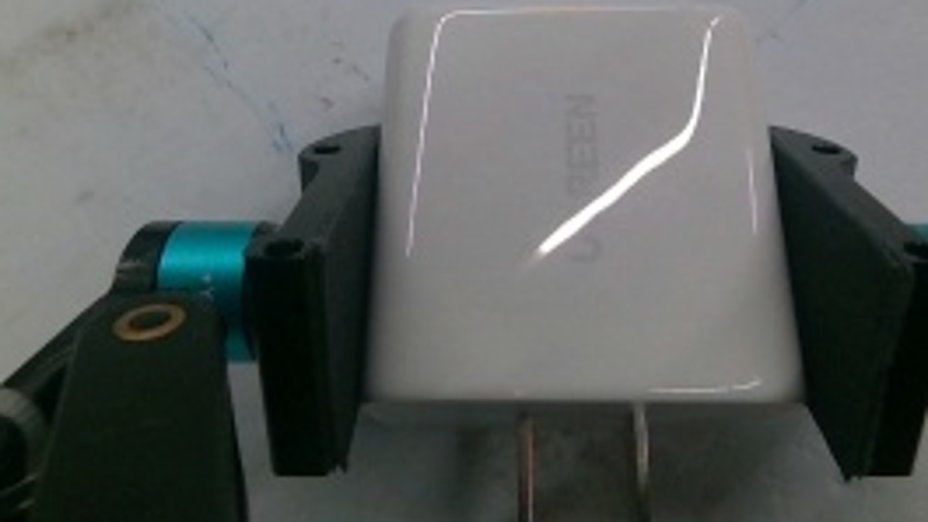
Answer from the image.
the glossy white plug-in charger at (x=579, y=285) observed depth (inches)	2.9
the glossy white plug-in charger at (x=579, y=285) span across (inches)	1.6
